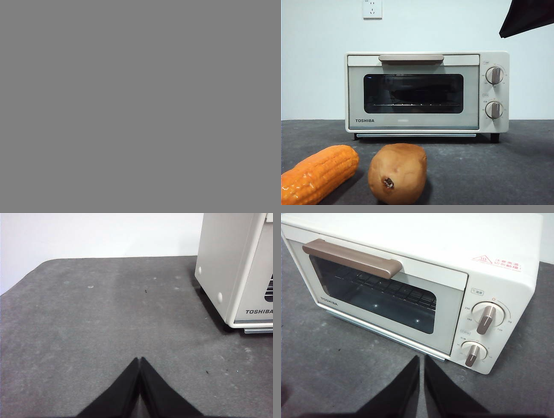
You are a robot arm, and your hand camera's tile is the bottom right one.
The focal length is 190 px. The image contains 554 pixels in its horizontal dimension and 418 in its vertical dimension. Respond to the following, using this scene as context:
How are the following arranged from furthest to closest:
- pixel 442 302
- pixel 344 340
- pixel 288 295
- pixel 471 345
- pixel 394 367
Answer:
pixel 288 295
pixel 344 340
pixel 394 367
pixel 471 345
pixel 442 302

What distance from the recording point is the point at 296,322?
0.407 metres

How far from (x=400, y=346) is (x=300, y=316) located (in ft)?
0.767

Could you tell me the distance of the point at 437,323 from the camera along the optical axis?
0.920ft

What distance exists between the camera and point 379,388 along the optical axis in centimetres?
31.3

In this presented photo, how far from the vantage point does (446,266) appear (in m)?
0.207

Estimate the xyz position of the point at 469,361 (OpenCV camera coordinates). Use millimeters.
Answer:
(67, 65, 267)

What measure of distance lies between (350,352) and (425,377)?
11.47 inches

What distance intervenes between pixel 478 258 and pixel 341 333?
11.92 inches

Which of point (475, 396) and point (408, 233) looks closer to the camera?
point (408, 233)

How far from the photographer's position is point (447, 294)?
0.235 meters

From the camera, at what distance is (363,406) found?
0.070m

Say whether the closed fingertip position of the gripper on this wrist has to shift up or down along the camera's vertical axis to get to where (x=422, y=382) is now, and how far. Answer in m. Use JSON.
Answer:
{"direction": "down", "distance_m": 0.084}

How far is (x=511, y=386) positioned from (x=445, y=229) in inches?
10.61

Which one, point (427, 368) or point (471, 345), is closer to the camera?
point (427, 368)

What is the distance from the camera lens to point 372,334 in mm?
390

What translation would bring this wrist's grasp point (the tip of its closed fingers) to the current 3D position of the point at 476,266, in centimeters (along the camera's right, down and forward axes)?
(5.6, -7.9, 7.5)

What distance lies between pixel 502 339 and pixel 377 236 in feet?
0.663

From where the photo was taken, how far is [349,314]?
0.378 metres

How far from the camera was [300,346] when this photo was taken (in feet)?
1.195

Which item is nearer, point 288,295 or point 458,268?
point 458,268

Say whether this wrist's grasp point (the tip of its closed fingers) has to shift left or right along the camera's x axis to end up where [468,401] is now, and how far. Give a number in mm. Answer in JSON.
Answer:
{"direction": "right", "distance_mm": 17}

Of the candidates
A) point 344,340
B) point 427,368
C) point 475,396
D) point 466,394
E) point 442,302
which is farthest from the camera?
point 344,340

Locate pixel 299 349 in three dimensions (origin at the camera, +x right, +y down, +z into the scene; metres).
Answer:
(-0.227, 0.065, 0.360)

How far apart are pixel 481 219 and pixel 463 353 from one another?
199 mm

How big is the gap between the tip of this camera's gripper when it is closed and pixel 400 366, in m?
0.229

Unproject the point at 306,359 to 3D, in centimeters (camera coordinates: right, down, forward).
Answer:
(-20.6, 8.0, 34.7)
